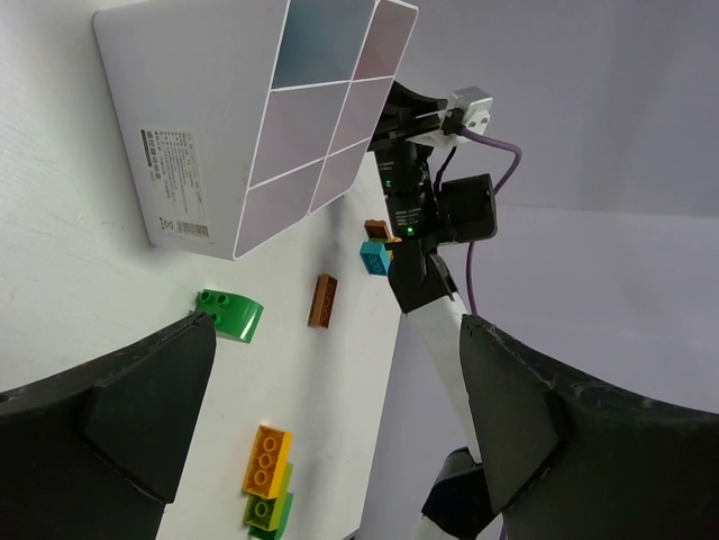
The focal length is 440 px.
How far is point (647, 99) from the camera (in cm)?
59.5
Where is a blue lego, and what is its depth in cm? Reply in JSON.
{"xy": [375, 255], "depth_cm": 65.7}
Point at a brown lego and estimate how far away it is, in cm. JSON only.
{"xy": [326, 289], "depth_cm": 53.8}
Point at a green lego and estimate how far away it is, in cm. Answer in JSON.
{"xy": [236, 314], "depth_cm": 33.6}
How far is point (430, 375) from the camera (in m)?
0.91
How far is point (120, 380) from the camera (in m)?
0.09
